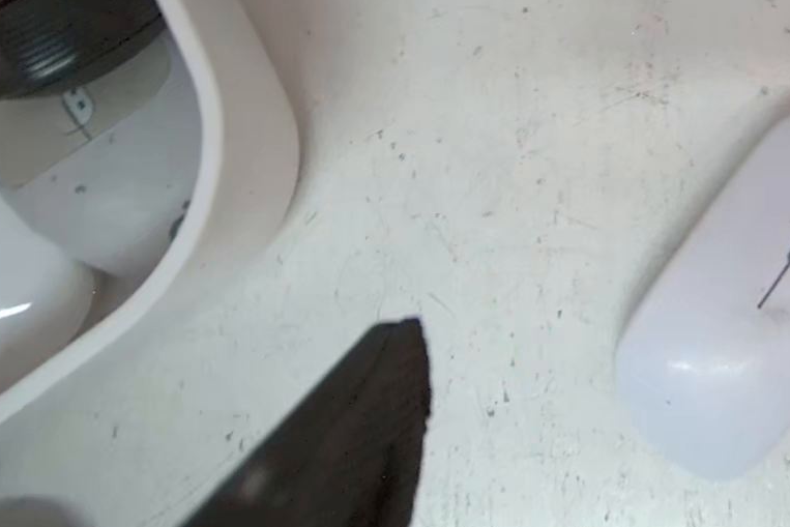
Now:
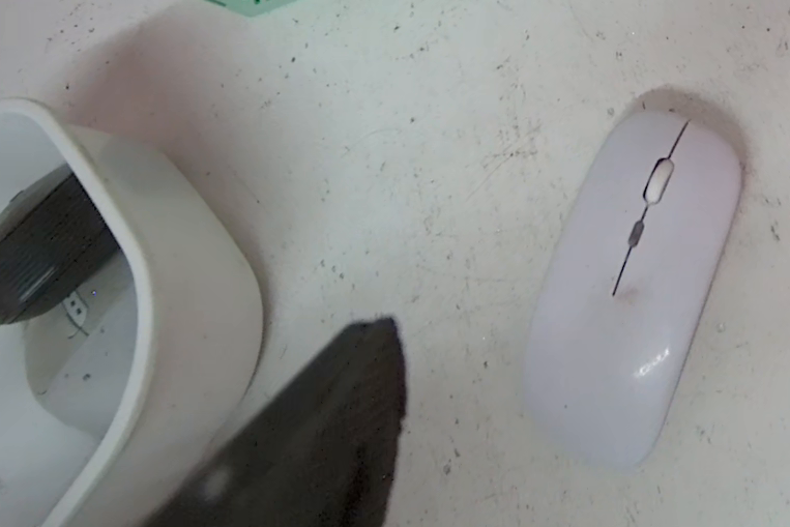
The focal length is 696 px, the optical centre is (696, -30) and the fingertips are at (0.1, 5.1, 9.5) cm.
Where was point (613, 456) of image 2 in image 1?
[703, 464]
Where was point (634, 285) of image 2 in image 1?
[784, 305]
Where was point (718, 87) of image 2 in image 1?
out of view
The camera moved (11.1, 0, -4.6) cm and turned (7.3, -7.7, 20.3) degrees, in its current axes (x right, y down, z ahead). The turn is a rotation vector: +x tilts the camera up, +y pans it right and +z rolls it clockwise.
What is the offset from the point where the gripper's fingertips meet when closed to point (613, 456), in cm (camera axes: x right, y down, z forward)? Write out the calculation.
Match in image 1: (703, 464)
Lens distortion: small
With the camera's turn undone = (703, 464) rotated by (-7.3, 7.7, -20.3) degrees = (1014, 571)
Shift in x = 1014 − 613 = 401 px
Pixels from centre = 1014 − 696 = 318 px
Depth = (focal length × move right − pixels from centre × move ahead) / shift = (696 × 11.1 − 318 × (-4.6)) / 401 = (7725.6 − (-1462.8)) / 401 = 9188.4 / 401 = 22.9 cm
Right of the camera ≈ -2.7 cm
Down from the camera ≈ 14.9 cm
Offset = (right, down, depth) − fingertips = (-2.7, 14.9, 22.9) − (0.1, 5.1, 9.5) = (-2.8, 9.8, 13.4) cm
Between the fingers? no
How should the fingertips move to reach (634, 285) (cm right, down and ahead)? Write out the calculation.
Match in image 1: (784, 305)
Lens distortion: small
With the camera's turn undone = (784, 305) rotated by (-7.3, 7.7, -20.3) degrees = (1031, 360)
Shift in x = 1031 − 634 = 397 px
Pixels from centre = 1031 − 696 = 335 px
Depth = (focal length × move right − pixels from centre × move ahead) / shift = (696 × 11.1 − 335 × (-4.6)) / 397 = (7725.6 − (-1541)) / 397 = 9266.6 / 397 = 23.3 cm
Right of the camera ≈ -2.1 cm
Down from the camera ≈ 9.9 cm
Offset = (right, down, depth) − fingertips = (-2.1, 9.9, 23.3) − (0.1, 5.1, 9.5) = (-2.2, 4.8, 13.8) cm
Between the fingers? no
